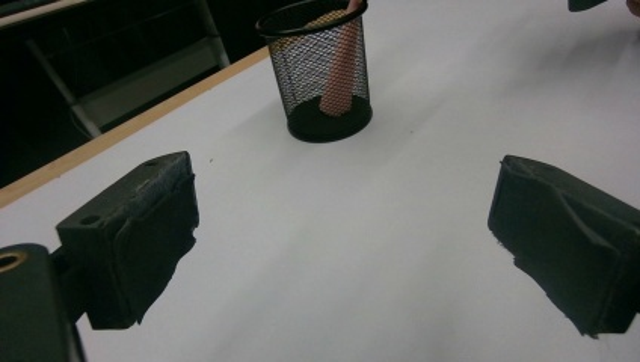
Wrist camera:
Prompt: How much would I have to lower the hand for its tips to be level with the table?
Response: 3.5 inches

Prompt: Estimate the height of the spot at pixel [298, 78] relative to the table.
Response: 2.4 inches

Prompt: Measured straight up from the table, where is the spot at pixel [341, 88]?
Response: 1.8 inches

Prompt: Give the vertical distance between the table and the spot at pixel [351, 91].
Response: 1.6 inches

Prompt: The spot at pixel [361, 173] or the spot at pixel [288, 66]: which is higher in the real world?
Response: The spot at pixel [288, 66]

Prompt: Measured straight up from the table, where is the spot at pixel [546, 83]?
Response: 0.0 inches

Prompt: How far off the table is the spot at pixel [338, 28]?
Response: 3.7 inches

